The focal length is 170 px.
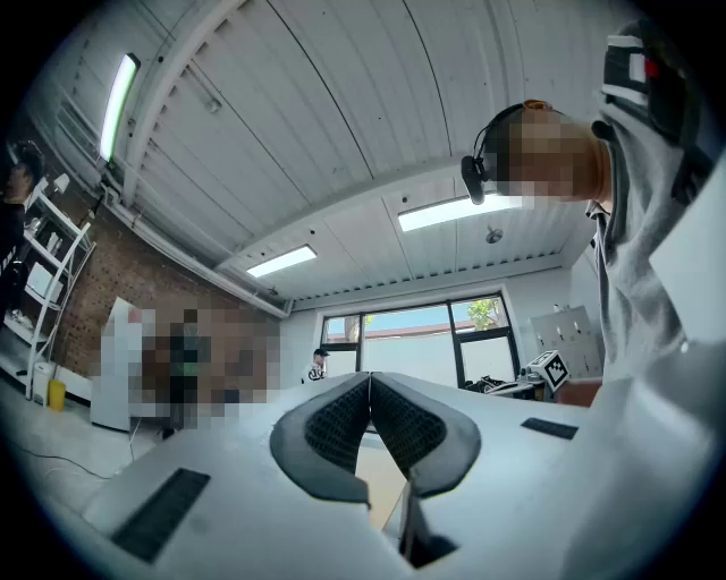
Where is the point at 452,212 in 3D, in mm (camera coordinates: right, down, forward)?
(703, -632, 1263)

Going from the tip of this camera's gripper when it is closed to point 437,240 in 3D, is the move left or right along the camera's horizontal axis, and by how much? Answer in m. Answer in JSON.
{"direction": "right", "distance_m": 0.867}

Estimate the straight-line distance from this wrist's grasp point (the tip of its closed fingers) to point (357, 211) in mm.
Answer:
1819

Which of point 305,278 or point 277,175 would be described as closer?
point 277,175

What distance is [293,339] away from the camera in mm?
3427

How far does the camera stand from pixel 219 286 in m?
2.479

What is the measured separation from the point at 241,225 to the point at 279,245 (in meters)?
0.573

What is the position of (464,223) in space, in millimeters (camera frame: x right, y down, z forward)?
(1116, -746, 1739)

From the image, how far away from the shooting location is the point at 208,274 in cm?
216.8

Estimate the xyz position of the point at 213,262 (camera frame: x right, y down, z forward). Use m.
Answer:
(-2.769, -0.483, 2.492)

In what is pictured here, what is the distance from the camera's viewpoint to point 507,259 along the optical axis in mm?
2214

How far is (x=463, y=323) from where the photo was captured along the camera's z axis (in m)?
2.525

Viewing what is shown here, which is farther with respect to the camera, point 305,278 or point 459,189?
point 305,278

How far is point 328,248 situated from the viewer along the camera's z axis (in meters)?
2.235

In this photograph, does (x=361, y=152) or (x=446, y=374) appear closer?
(x=361, y=152)

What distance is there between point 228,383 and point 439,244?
4085 mm

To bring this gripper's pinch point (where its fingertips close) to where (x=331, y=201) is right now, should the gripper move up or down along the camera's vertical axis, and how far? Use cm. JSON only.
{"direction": "up", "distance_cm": 88.9}

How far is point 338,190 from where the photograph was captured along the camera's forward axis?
1504 millimetres

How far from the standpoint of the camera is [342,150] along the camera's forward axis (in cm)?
116.5

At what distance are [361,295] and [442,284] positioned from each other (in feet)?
4.663

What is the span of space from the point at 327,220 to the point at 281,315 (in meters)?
2.589

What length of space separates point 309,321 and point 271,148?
9.995 feet

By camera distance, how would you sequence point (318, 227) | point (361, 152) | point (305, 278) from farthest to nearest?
point (305, 278)
point (318, 227)
point (361, 152)

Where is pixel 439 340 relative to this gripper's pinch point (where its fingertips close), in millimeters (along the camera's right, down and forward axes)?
(1158, 776, 2457)

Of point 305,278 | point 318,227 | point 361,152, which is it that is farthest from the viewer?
point 305,278

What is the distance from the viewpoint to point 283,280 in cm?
299.8

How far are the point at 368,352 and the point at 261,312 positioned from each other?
2.432 m
